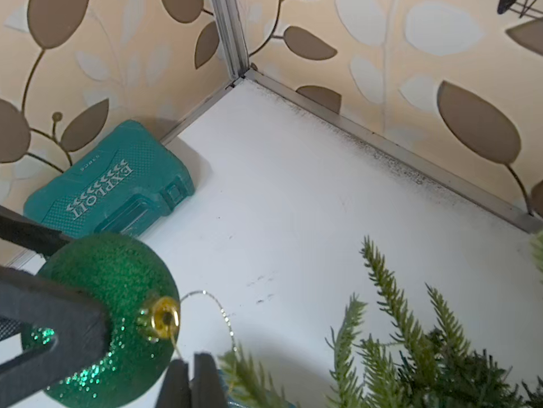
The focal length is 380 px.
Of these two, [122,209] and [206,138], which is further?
[206,138]

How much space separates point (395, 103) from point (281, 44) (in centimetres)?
21.3

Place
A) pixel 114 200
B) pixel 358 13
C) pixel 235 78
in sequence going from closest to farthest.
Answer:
pixel 358 13, pixel 114 200, pixel 235 78

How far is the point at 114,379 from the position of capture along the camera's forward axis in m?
0.12

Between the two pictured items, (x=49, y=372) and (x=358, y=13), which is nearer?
(x=49, y=372)

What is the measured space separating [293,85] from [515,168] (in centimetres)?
33.9

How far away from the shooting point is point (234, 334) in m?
0.49

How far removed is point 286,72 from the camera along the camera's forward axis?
2.260ft

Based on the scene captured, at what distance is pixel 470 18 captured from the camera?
41.9 cm

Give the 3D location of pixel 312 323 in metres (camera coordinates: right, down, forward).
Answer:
(0.042, 0.131, 0.489)

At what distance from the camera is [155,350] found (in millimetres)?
125

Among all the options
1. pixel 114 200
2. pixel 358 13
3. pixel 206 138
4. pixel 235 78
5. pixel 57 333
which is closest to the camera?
pixel 57 333

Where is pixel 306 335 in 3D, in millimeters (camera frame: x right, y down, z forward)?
(35, 142, 482)

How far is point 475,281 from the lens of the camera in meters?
0.50

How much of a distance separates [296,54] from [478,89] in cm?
27.5

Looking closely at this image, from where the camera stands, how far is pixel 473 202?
559 mm

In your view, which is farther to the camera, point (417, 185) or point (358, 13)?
point (417, 185)

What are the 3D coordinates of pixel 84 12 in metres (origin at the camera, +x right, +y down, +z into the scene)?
(-0.275, -0.266, 0.492)

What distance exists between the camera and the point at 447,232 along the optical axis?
53.8cm

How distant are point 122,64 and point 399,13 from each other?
1.351 ft

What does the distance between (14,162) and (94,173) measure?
0.425 ft

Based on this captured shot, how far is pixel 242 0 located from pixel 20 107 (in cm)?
41.1

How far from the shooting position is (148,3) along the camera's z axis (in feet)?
1.85
